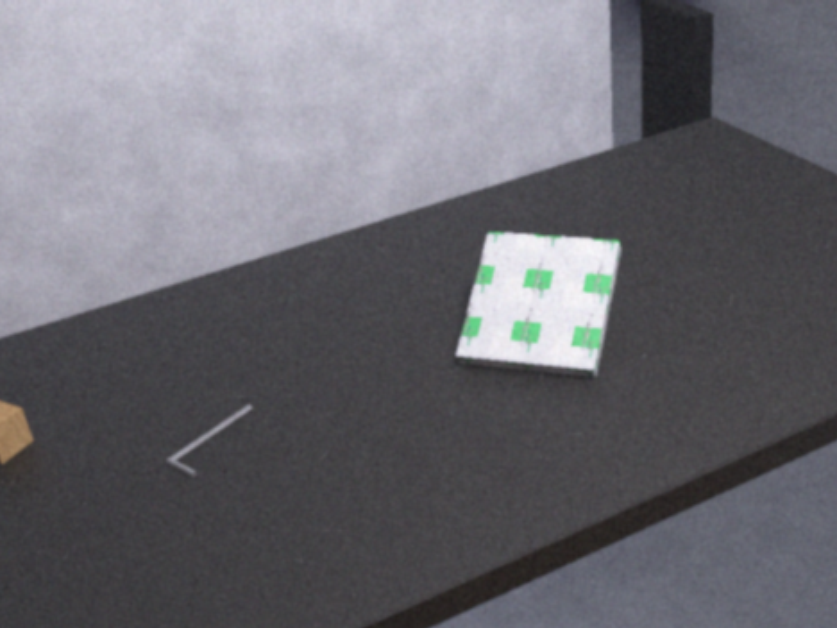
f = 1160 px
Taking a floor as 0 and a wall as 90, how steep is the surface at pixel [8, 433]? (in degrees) 89
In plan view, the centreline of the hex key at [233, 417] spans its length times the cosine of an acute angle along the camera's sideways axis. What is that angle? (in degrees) 49
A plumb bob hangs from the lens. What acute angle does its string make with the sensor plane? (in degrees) 31
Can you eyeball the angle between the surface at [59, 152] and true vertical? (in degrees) 0
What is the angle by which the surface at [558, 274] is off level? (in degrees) 28
